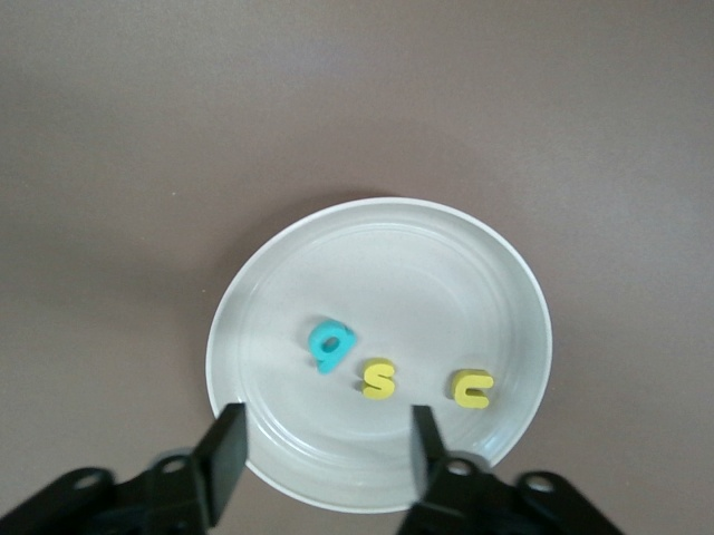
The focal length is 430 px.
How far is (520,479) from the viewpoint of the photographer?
0.353 ft

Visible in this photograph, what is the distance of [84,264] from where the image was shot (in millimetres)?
239

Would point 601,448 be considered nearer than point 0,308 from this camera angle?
No

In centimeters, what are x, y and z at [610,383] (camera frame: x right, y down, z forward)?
(17.2, 7.9, 29.4)

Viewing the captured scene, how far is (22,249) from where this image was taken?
233 mm

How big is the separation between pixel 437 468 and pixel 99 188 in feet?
0.718

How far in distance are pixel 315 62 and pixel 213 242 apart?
0.111 metres

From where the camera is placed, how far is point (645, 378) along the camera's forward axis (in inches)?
11.64

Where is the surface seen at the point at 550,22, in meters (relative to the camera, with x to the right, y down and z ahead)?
(0.102, -0.132, 0.229)

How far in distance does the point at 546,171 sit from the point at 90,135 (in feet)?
0.820

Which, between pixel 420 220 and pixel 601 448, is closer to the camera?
pixel 420 220

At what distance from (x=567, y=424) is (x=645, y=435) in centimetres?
6.3

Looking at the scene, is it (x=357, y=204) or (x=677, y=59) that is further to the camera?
(x=677, y=59)

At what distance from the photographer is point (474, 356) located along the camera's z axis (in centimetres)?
27.2

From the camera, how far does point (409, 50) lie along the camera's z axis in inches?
8.91

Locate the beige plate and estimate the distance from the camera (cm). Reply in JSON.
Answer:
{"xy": [368, 239], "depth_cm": 24.4}

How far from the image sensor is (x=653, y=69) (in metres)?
0.241

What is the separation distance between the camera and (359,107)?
23.1 cm
